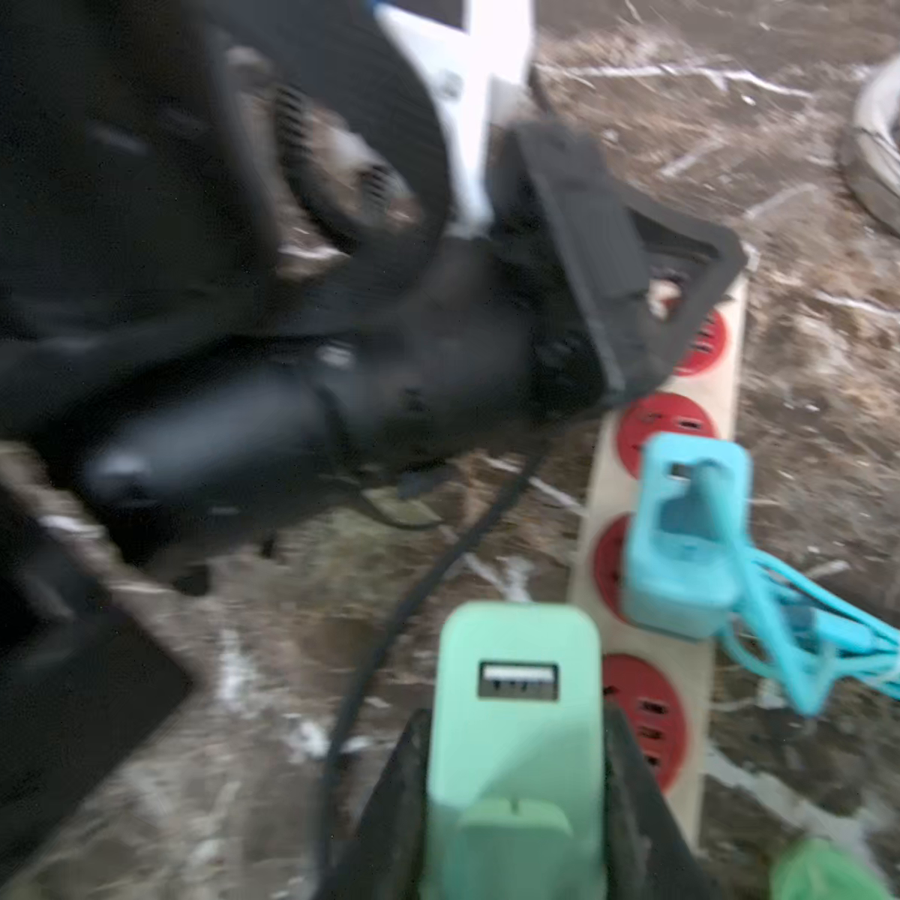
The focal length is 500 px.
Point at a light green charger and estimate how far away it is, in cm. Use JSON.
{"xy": [514, 763], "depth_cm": 7.3}
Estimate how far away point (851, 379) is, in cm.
21.6
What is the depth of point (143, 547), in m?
0.102
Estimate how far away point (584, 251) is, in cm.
11.3
